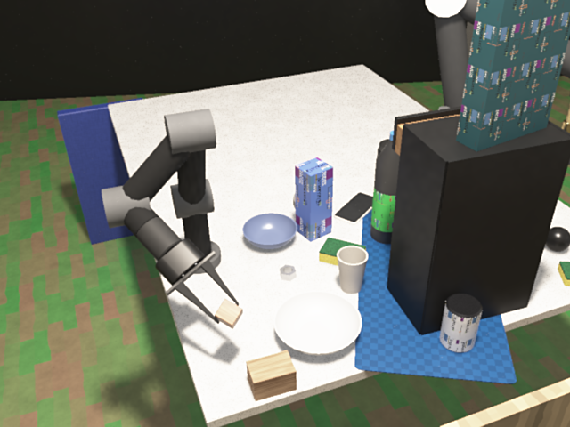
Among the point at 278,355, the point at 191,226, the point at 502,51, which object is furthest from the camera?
the point at 191,226

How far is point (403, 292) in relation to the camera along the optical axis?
132.6 cm

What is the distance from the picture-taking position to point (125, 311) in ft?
7.597

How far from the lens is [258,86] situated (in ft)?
8.286

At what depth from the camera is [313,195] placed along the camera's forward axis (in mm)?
1503

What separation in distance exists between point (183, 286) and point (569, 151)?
0.803 metres

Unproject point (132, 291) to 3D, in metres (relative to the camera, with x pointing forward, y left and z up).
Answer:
(2.416, 0.635, -0.324)

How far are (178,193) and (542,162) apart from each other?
792 millimetres

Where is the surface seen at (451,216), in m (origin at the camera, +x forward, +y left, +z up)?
(1.116, -0.320, -0.006)

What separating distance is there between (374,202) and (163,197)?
0.667 metres

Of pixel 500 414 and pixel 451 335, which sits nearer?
pixel 500 414

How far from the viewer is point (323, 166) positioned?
150.2 cm

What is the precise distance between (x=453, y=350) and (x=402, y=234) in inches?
10.60

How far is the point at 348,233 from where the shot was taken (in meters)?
1.614

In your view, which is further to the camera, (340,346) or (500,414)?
(340,346)

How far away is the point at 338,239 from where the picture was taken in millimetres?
1531

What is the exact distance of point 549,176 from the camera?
44.88 inches
